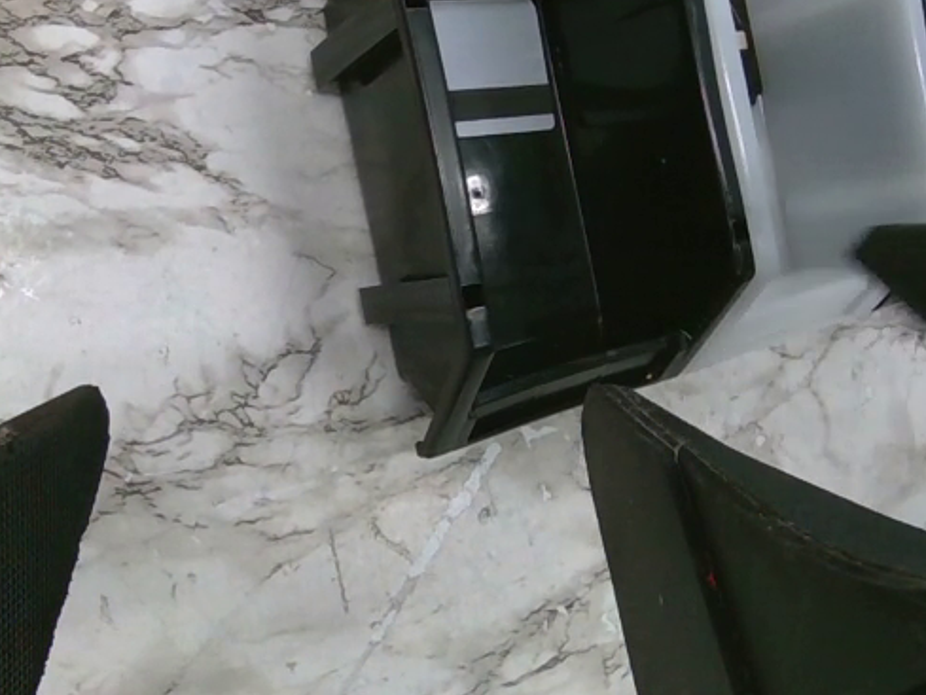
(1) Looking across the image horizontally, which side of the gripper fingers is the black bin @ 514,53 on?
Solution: right
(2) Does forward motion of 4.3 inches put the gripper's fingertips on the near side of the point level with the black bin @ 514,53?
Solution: yes
